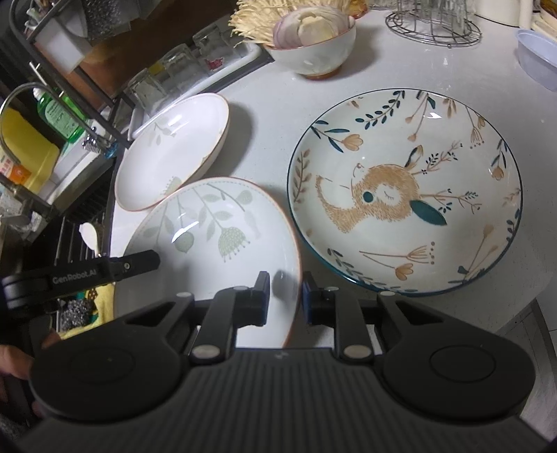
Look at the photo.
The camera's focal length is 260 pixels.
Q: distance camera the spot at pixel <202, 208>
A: 20.6 cm.
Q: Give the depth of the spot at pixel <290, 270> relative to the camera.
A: 14.9 cm.
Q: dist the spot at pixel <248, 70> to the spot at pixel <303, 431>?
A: 42.9 cm.
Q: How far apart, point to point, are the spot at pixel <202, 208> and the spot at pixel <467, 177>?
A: 21.9 cm.
